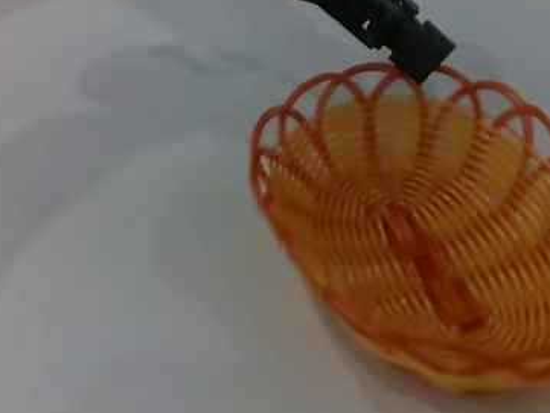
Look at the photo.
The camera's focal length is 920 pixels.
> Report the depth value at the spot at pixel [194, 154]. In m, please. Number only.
0.447
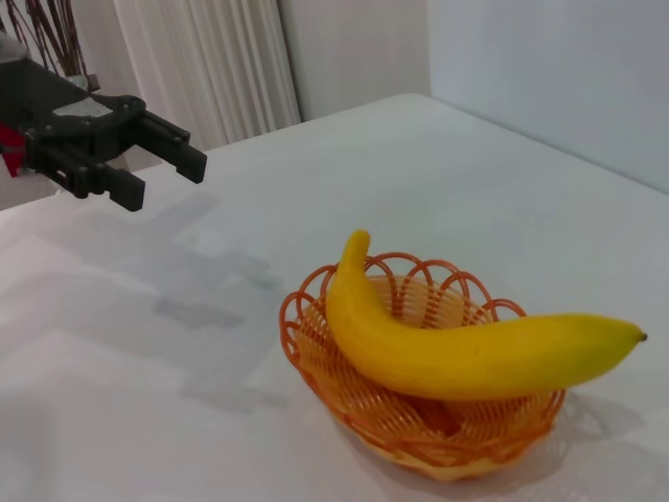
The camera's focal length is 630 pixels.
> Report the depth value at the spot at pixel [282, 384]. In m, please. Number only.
0.385
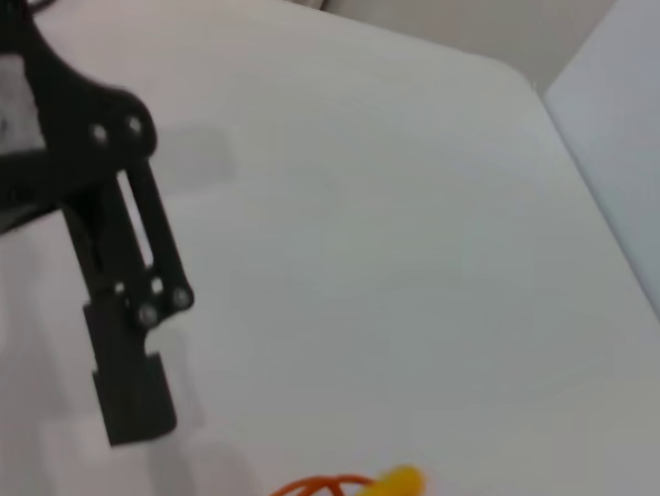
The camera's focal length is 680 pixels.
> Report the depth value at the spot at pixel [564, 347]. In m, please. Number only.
0.411
